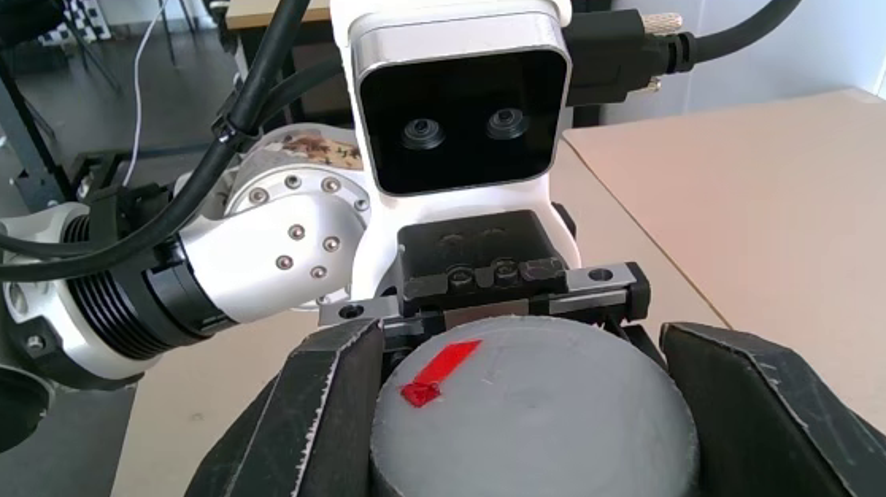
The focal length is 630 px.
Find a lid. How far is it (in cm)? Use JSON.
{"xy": [534, 464], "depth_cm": 8.1}
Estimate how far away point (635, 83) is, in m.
0.14
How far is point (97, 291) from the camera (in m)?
0.20
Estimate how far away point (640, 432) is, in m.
0.09
